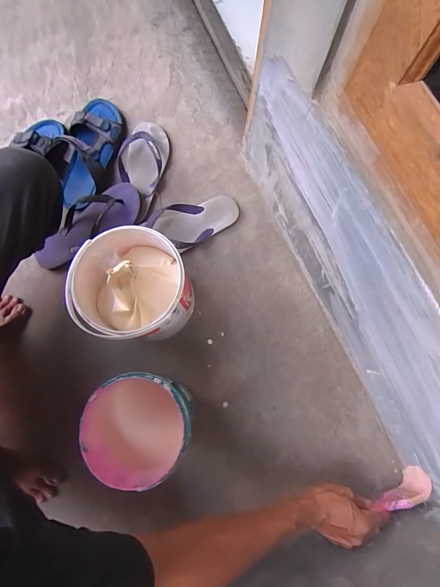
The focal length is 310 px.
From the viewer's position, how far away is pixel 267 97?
1.704 feet

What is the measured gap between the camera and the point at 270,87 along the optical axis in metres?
0.496

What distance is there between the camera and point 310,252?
59.2 cm

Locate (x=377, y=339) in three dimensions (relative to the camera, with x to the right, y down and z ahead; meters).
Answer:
(0.253, 0.074, 0.495)

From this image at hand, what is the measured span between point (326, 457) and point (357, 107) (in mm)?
576

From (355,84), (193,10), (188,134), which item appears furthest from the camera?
(193,10)

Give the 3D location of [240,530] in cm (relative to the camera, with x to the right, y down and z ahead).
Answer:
(2.7, 30.2, 39.2)

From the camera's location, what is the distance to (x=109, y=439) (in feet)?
1.673

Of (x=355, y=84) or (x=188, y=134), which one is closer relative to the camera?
(x=355, y=84)

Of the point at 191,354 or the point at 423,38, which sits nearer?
the point at 423,38

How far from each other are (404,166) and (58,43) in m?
0.939

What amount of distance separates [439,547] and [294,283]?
46.2cm

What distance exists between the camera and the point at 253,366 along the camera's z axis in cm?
63.6

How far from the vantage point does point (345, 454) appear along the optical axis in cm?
58.3

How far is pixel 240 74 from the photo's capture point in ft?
2.923

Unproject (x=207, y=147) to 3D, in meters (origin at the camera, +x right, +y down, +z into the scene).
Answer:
(-0.029, -0.342, 0.725)

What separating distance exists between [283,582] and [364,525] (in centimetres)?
14.4

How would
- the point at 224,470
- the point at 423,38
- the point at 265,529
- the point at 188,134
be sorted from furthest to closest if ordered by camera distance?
the point at 188,134, the point at 224,470, the point at 265,529, the point at 423,38

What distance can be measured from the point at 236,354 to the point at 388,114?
1.545ft

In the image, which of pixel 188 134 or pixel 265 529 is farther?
pixel 188 134

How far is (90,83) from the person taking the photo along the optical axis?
77.0 cm

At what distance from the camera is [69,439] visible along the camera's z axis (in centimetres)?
61.9

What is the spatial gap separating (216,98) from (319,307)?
22.13 inches
